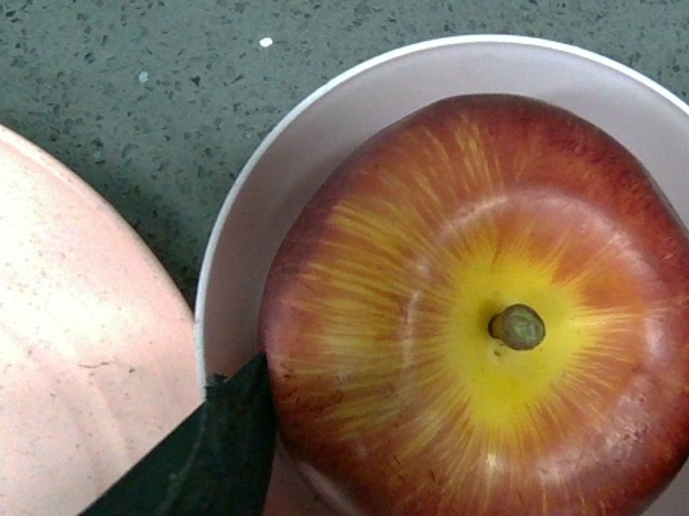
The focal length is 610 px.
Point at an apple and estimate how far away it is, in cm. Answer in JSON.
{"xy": [487, 311], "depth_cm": 8.7}
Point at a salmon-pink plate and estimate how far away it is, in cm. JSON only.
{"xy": [64, 364], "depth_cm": 13.6}
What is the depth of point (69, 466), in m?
0.133
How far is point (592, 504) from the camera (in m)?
0.084
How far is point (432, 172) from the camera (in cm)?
8.8
